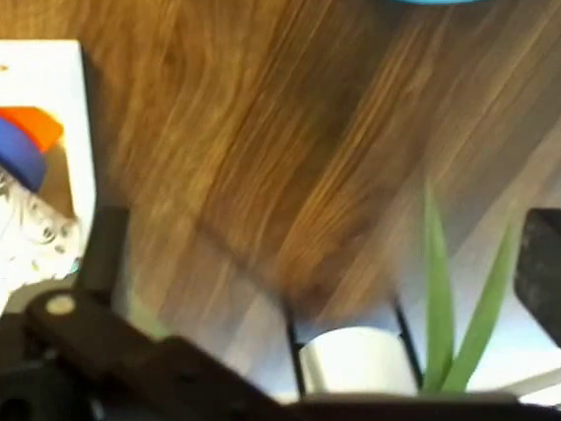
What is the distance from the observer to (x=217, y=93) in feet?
1.54

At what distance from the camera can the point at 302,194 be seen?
1.794 feet

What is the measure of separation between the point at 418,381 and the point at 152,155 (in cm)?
31.6

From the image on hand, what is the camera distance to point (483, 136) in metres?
0.53

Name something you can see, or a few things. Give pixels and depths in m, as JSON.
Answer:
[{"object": "round dark-brown wooden table", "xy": [181, 96], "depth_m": 0.467}]

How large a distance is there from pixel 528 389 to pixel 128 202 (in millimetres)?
478

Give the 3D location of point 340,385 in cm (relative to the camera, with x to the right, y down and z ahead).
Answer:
(4.7, 14.4, 62.2)

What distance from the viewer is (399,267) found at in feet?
2.04

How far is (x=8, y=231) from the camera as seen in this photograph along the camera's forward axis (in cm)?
38.3

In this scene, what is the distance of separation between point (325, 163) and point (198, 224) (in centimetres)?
10.9

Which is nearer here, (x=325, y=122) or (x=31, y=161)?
(x=31, y=161)

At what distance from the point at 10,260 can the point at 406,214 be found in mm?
310

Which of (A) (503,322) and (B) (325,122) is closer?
(B) (325,122)

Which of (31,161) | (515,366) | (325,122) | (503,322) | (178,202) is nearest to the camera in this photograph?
(31,161)

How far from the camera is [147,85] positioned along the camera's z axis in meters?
0.46

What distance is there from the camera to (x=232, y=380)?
0.09 m

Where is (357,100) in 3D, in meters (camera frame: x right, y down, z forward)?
(0.050, -0.074, 0.489)

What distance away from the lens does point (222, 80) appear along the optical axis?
1.518 ft
